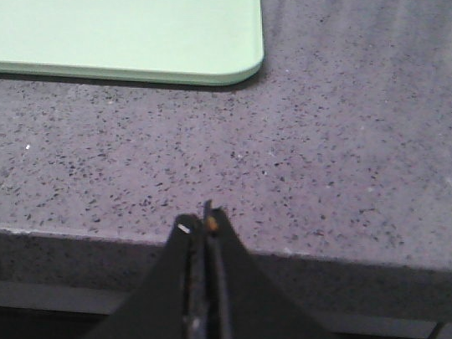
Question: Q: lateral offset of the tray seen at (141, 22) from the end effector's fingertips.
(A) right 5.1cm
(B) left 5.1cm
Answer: (B)

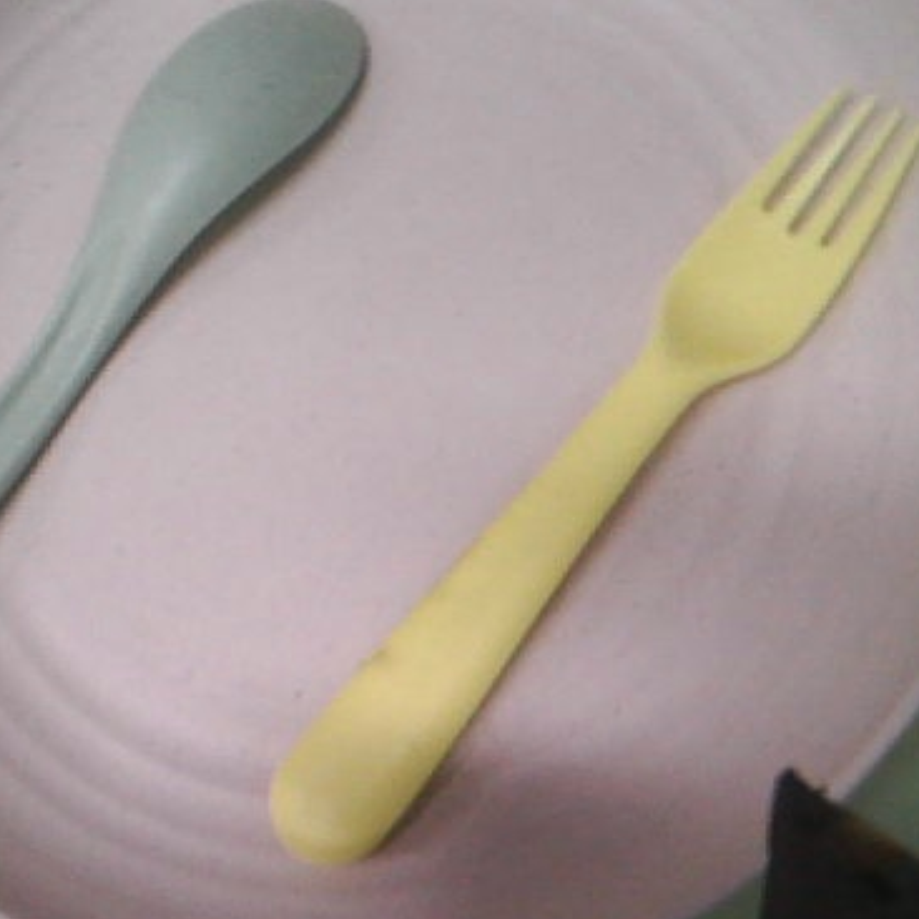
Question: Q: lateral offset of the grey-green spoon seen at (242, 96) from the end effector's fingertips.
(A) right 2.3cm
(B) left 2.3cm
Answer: (B)

